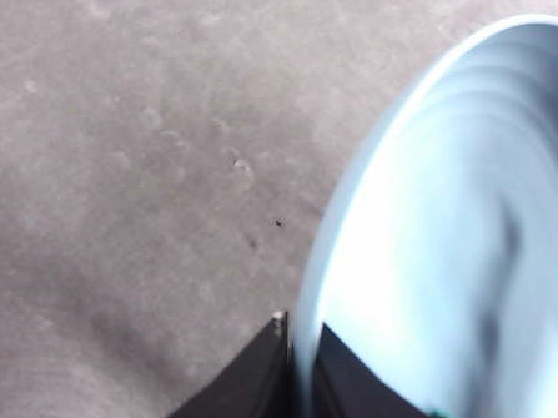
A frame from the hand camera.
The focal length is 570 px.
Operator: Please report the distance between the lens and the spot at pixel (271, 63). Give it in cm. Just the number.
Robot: 43.5
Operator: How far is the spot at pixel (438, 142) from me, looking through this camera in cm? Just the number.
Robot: 17.7
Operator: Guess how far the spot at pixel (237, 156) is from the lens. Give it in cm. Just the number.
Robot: 38.9
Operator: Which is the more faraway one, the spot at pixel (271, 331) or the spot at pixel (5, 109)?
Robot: spot at pixel (5, 109)
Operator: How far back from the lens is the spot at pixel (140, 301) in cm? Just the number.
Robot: 32.0
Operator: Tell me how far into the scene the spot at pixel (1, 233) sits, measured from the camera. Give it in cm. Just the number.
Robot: 30.8
